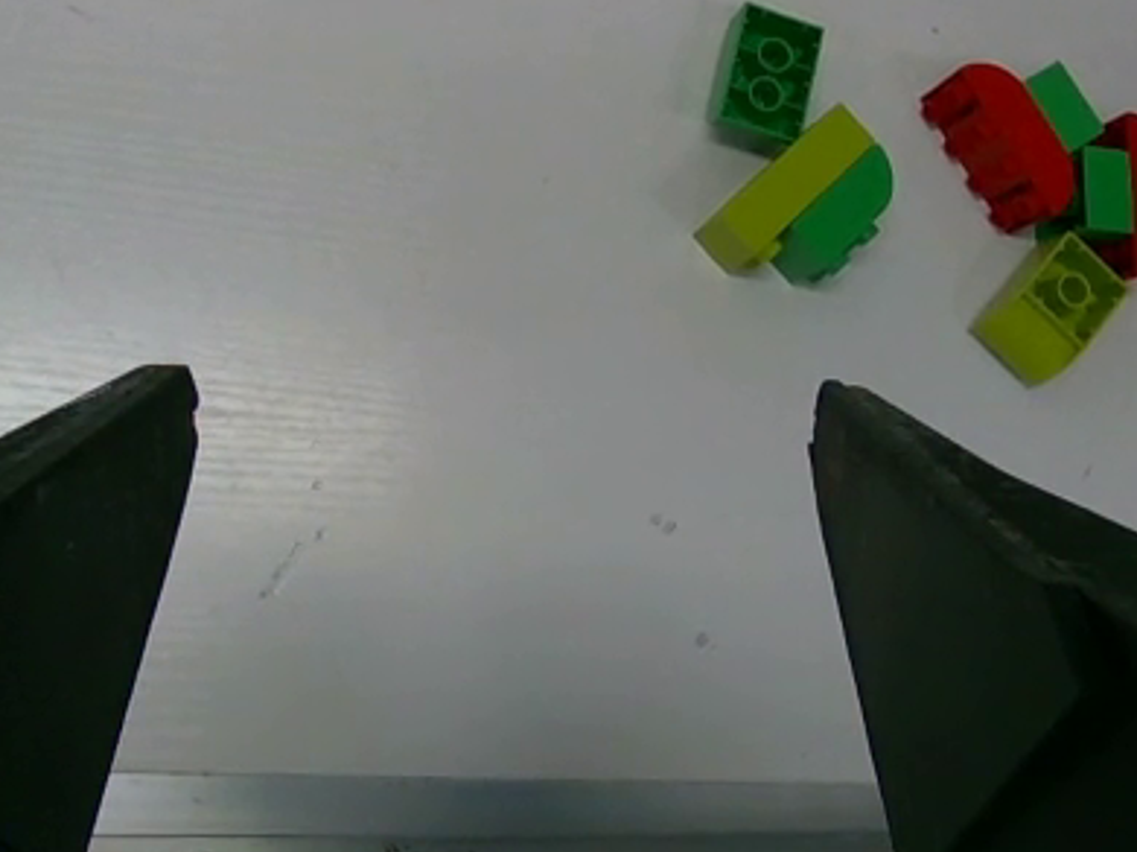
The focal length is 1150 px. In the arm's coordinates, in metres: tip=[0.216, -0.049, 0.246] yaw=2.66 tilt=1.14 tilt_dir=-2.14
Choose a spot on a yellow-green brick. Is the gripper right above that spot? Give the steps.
Yellow-green brick: pixel (739, 234)
Where the gripper would land: (387, 499)
Error right in the picture ≈ 0.112 m
Error up in the picture ≈ 0.088 m
Picture right, in the arm's axes = (cos(yaw), sin(yaw)) = (cos(2.66), sin(2.66)) = (-0.886, 0.463)
Picture up, in the arm's axes = (-sin(yaw), cos(yaw)) = (-0.463, -0.886)
Move = error right × picture right + error up × picture up = 0.112 × (-0.886, 0.463) + 0.088 × (-0.463, -0.886) = (-0.140, -0.026) m
Target = tip + move = (0.216, -0.049) + (-0.140, -0.026) = (0.076, -0.075) m
Length of the move = √((-0.140)² + (-0.026)²) = 0.142 m
Lined up (within 0.02 m)? 0.142 ≥ 0.02, so no
